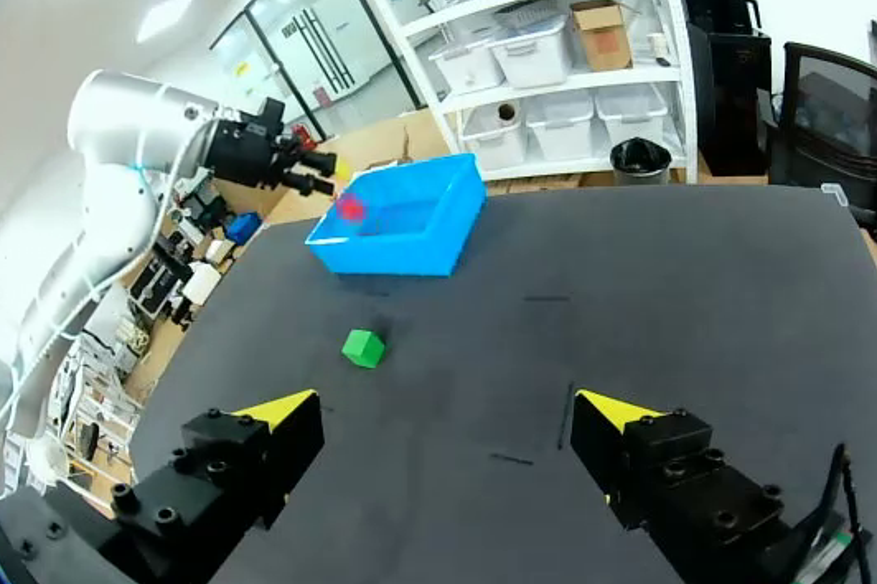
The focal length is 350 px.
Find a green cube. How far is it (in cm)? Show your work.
Pixel: (365, 347)
Endpoints: (346, 338), (383, 357)
Size in pixels = √((383 − 346)² + (357 − 338)²) = 42 px
Physical size ≈ 4.5 cm
Depth = focal length × physical size / size in pixels = 350 × 4.5 / 42 = 37.5 cm
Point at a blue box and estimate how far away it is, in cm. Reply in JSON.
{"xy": [417, 244], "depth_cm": 38.4}
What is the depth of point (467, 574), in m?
0.19
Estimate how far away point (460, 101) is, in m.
1.40
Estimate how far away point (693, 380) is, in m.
0.23
